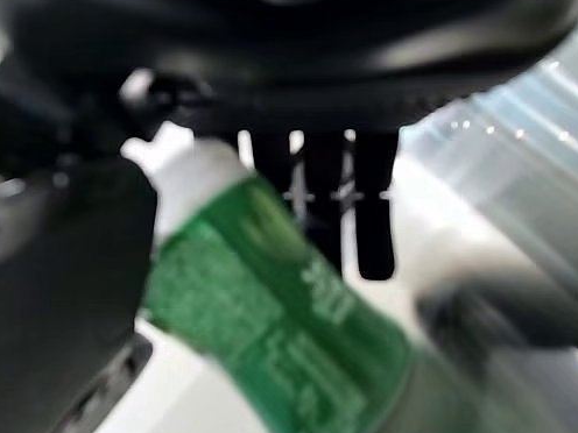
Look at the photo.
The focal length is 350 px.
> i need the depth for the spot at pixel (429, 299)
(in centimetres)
Roughly 17.0 cm.
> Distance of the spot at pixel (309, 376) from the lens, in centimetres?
Maybe 9.9 cm.
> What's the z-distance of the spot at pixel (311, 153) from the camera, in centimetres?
It's about 10.1 cm away.
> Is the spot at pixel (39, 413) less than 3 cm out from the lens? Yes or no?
no
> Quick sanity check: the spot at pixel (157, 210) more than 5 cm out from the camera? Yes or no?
yes
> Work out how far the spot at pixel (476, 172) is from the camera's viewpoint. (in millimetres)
About 171 mm.
